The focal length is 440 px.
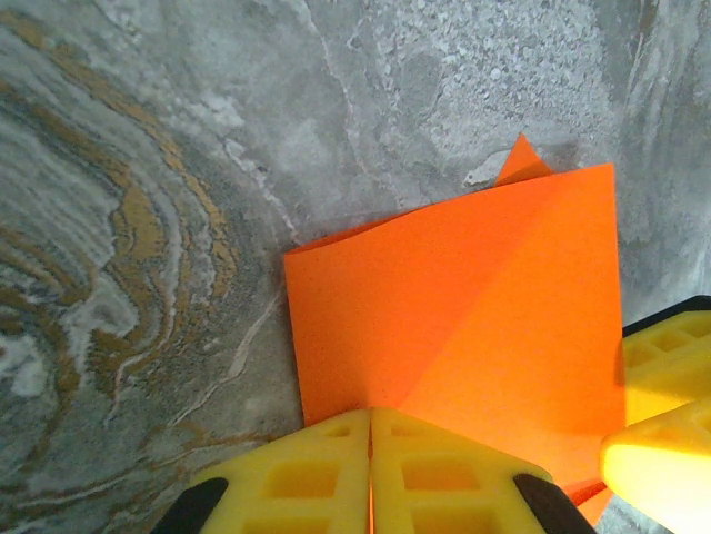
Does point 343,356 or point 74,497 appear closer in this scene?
point 74,497

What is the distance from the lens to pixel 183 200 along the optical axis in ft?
0.202

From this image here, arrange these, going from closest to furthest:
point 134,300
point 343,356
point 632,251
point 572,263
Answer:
point 134,300 → point 343,356 → point 572,263 → point 632,251

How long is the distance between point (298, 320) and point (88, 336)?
1.25 inches

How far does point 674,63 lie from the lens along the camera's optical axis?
154 mm

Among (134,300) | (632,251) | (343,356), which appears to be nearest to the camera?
(134,300)

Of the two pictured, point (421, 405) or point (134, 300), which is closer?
point (134, 300)

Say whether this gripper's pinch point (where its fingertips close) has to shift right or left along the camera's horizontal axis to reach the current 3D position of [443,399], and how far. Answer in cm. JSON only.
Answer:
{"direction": "right", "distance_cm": 1.8}

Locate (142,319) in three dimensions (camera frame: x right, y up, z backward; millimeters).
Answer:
(-31, -7, -61)

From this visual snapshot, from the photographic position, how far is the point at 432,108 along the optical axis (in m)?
0.087

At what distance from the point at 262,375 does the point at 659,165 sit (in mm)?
168

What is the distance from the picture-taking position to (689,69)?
16.2 centimetres

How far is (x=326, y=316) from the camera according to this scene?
0.080 meters

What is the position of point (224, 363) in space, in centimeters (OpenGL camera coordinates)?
(-2.2, -1.6, -7.1)

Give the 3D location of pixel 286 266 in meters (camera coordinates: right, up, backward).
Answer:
(-0.013, 0.000, -0.073)

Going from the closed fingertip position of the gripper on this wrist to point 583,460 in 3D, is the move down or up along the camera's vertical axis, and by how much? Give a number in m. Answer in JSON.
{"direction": "down", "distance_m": 0.025}

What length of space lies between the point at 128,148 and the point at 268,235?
23 millimetres

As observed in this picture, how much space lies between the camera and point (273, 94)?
6.6cm

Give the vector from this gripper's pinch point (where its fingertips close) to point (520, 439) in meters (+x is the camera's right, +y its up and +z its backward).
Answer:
(0.043, -0.013, -0.028)

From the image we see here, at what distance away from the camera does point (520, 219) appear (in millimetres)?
107

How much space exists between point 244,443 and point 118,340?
29mm

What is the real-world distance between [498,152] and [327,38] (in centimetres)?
5.1

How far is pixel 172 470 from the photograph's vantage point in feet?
0.226

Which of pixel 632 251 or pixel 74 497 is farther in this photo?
pixel 632 251

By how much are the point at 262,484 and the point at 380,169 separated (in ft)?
0.185

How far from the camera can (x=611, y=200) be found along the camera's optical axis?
128 millimetres

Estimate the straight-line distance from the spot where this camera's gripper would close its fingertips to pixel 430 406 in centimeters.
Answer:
1.7
